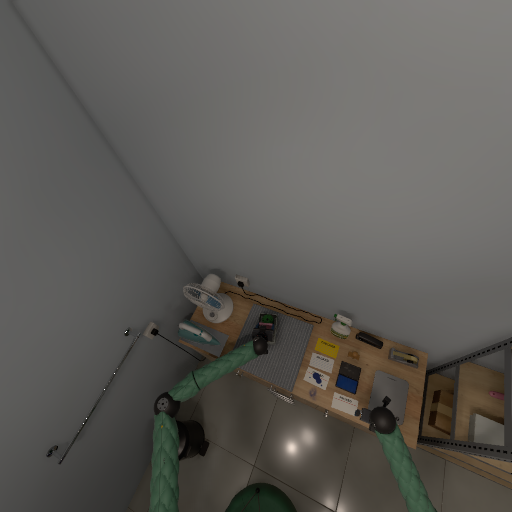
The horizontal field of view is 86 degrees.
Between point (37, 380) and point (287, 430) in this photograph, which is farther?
point (287, 430)

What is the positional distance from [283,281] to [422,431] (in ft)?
3.942

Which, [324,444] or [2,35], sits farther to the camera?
[324,444]

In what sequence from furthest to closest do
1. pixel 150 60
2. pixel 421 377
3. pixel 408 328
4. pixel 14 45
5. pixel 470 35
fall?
pixel 421 377 → pixel 408 328 → pixel 14 45 → pixel 150 60 → pixel 470 35

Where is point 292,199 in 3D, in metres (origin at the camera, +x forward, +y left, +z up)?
(0.905, -0.121, 0.188)

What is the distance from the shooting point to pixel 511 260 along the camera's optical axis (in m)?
0.751

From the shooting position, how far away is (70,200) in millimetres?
985

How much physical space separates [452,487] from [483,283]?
181.3cm

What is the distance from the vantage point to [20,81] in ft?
2.506

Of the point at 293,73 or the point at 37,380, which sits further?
the point at 37,380

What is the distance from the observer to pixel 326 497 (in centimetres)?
186.5

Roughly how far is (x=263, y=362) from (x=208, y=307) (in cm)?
45.8

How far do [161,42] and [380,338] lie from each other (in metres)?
1.665

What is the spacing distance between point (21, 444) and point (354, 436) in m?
1.996

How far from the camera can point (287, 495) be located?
6.227ft

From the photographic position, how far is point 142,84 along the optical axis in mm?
756

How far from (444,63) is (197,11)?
1.559 ft

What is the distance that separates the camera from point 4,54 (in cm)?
71.8

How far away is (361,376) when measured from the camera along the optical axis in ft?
4.929

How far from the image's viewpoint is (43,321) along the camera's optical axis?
1.017m

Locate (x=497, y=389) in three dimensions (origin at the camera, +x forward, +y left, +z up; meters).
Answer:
(1.307, -1.160, -0.641)

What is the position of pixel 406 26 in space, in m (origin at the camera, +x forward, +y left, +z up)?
(0.441, -0.244, 0.373)

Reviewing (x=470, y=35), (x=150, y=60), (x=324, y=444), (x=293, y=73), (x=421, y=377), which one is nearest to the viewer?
(x=470, y=35)
